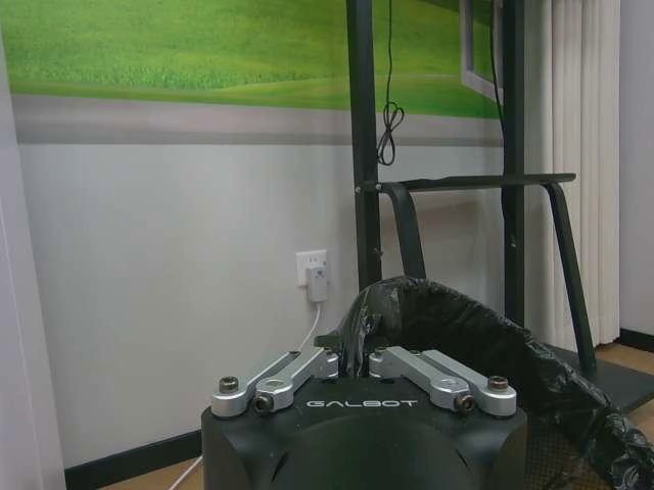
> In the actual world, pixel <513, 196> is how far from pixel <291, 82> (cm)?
approx. 69.8 cm
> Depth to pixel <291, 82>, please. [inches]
approx. 37.1 in
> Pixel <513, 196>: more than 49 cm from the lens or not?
yes
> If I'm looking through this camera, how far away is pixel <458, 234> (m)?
approx. 1.223 m
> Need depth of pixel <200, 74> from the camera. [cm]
approx. 84.9 cm
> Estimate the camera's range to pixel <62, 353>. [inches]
approx. 30.6 in
